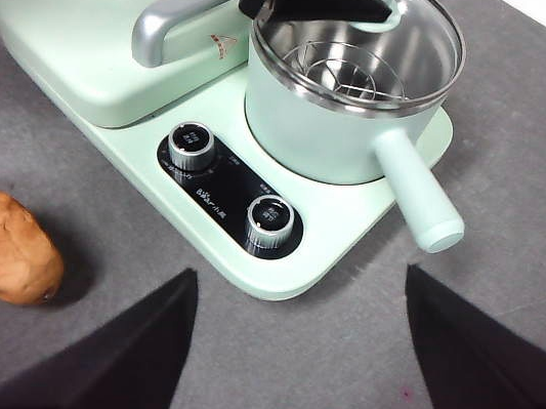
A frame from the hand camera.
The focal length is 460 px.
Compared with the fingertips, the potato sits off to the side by 18.7 centimeters to the left.
